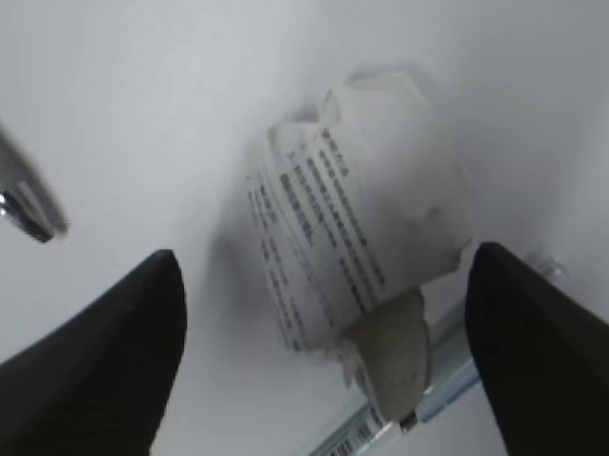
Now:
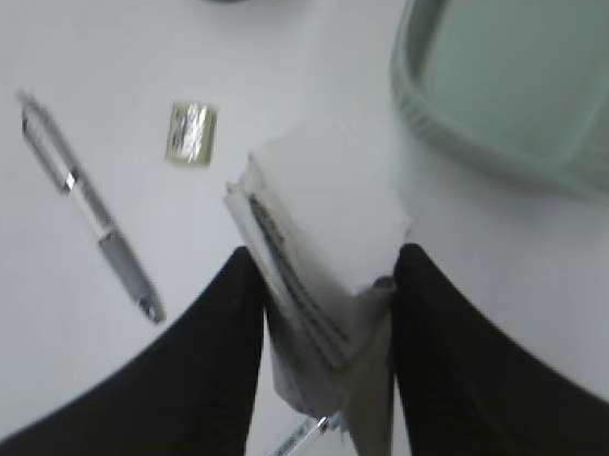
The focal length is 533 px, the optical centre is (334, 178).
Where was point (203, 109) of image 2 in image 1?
out of view
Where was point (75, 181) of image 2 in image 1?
out of view
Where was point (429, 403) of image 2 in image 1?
on the gripper
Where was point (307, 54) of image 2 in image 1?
out of view
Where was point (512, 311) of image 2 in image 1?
out of view
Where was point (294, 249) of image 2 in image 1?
moved
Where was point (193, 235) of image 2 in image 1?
[98, 55]
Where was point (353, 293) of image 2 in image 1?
moved
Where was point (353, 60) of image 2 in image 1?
out of view
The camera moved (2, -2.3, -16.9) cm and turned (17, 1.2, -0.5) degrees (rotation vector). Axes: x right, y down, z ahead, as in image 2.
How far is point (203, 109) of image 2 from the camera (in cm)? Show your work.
Match in image 1: out of view, so can't triangulate
Depth by eye ≈ 30.2 cm
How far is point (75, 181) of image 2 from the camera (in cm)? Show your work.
Match in image 1: out of view, so can't triangulate
Depth by eye ≈ 29.8 cm
